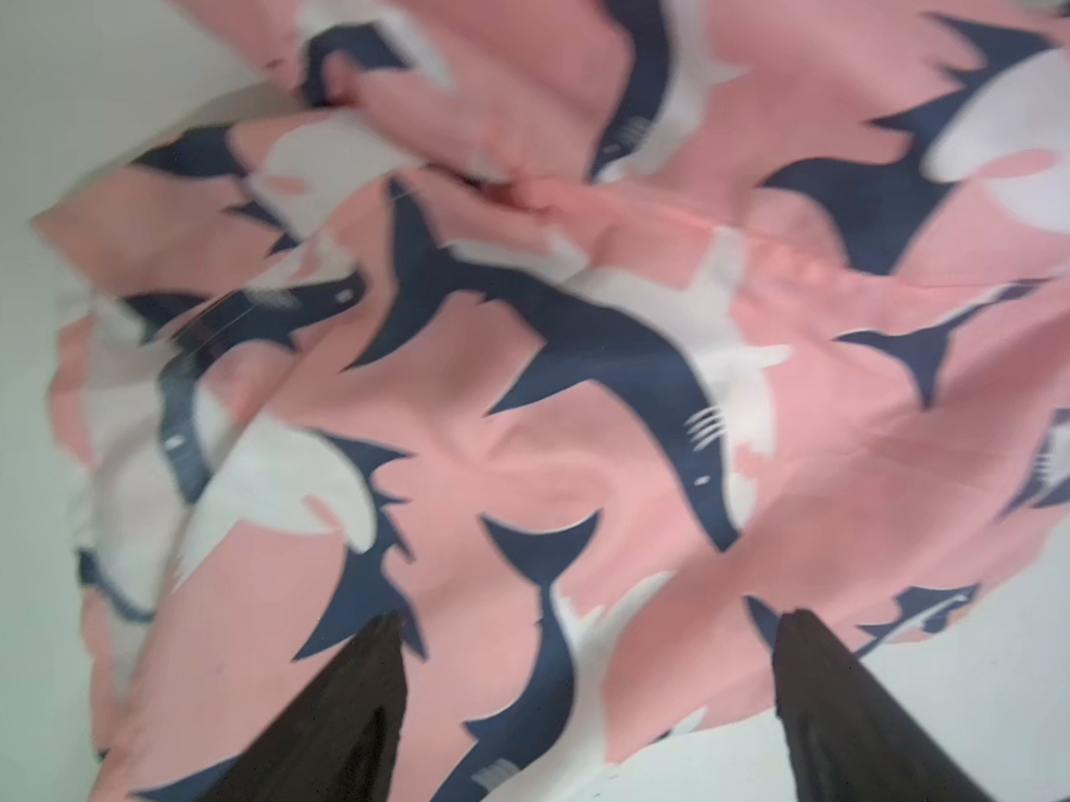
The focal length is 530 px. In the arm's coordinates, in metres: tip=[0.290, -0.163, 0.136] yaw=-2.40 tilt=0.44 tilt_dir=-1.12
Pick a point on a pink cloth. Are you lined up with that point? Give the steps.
Pink cloth: pixel (771, 358)
Where the gripper would land: (566, 481)
Offset right in the picture: about 0.068 m
Offset up in the picture: about 0.040 m
Picture right, in the arm's axes = (cos(yaw), sin(yaw)) = (cos(-2.40), sin(-2.40)) = (-0.737, -0.675)
Picture up, in the arm's axes = (-sin(yaw), cos(yaw)) = (0.675, -0.737)
Move = offset right * picture right + offset up * picture up = 0.068 * (-0.737, -0.675) + 0.040 * (0.675, -0.737) = (-0.023, -0.075) m
Goal = tip + move = (0.290, -0.163) + (-0.023, -0.075) = (0.267, -0.238) m
Distance to move = sqrt((-0.023)^2 + (-0.075)^2) = 0.078 m
Lined up (within 0.02 m)? 0.078 >= 0.02, so no
